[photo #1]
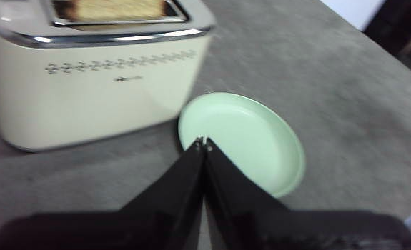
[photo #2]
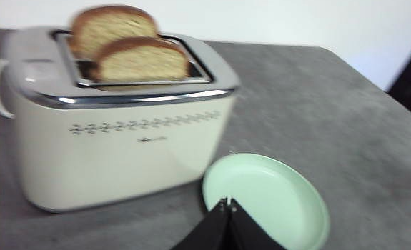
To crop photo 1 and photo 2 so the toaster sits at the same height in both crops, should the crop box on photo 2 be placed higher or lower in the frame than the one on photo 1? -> lower
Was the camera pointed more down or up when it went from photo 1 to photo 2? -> up
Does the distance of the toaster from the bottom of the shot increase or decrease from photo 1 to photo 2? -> decrease
